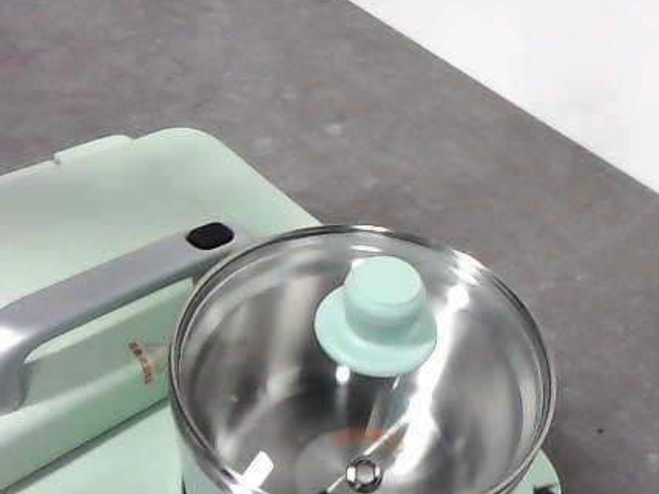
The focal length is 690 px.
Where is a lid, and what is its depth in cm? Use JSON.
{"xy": [284, 409], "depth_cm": 32.6}
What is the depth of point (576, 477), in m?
0.45
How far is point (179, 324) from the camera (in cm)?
27.5
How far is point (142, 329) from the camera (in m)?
0.34
